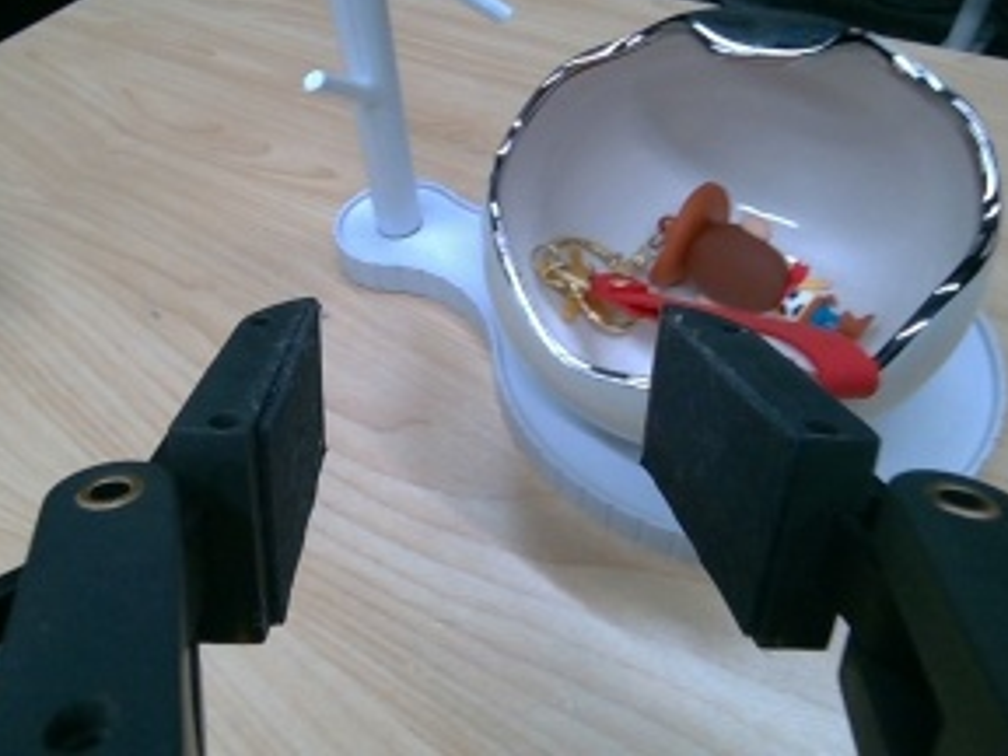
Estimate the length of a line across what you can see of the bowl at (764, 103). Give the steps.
True size: about 12.8 cm
Edges: (487, 249), (998, 186)
Size in pixels = sqrt((998 - 487)^2 + (249 - 186)^2) = 515 px
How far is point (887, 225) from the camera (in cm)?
23.2
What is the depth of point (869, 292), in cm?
23.3
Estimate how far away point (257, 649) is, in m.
0.233
